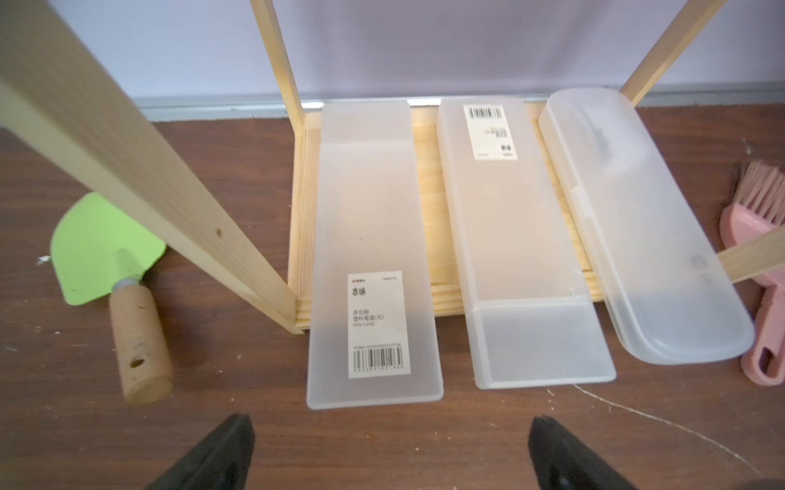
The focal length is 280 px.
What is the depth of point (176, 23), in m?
0.245
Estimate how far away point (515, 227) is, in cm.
18.5
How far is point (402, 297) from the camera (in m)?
0.162
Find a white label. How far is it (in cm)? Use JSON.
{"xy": [377, 312], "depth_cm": 15.7}
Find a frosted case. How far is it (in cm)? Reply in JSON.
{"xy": [680, 317], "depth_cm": 17.2}
